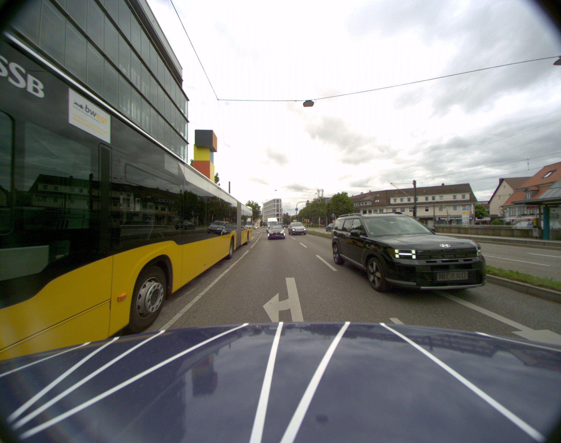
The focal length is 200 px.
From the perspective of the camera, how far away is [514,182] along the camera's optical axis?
166ft

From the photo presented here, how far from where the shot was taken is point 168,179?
3469mm

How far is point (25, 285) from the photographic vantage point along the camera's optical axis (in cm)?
145

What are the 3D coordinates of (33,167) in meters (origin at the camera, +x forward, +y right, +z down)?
(1.53, -1.93, -0.44)

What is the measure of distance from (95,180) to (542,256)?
16.3 meters

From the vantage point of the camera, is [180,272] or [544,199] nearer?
[180,272]

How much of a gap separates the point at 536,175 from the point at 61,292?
5828cm

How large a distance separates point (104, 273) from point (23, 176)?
3.54 ft

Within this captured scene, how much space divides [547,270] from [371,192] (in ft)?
214

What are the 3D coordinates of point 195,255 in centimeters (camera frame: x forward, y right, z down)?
(459, -199, 73)

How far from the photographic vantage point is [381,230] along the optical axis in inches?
243

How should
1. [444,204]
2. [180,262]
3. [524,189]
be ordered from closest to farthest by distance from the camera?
[180,262], [524,189], [444,204]

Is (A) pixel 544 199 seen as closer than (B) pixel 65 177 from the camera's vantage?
No

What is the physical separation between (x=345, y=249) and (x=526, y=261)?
8.33 meters

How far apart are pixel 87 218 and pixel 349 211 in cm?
6210

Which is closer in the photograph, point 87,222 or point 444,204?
point 87,222

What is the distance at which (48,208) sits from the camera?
5.82 feet

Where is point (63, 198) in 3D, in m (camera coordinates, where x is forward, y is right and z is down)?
(1.74, -1.93, -0.22)

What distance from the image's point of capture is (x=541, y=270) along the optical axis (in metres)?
6.34

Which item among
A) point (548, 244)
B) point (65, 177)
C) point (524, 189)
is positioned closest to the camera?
point (65, 177)

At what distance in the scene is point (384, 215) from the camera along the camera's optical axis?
5983 cm

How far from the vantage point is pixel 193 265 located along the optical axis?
4.49 m

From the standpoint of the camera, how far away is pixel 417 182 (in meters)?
28.8
